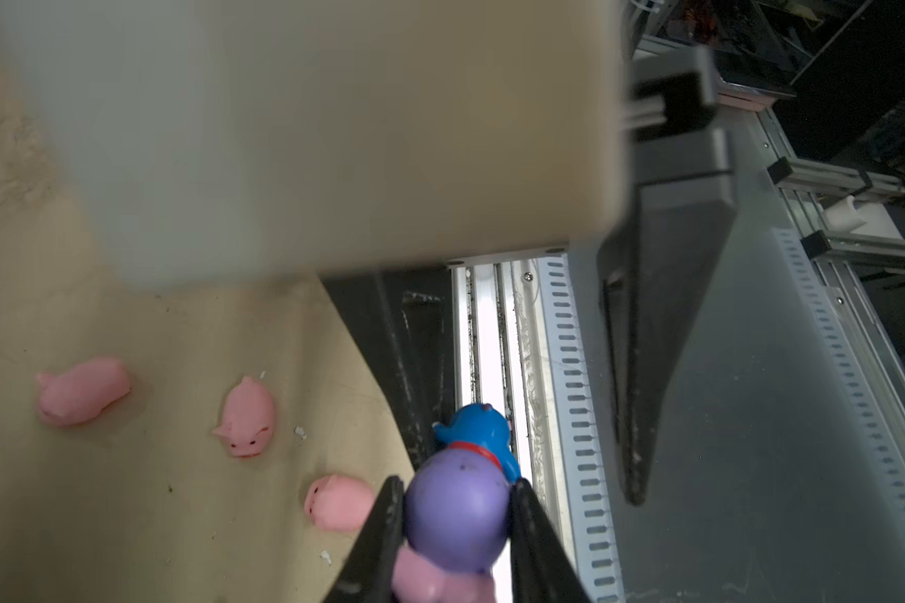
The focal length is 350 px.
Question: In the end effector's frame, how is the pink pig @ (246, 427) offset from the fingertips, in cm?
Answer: 14.5 left, 8.9 down and 11.3 forward

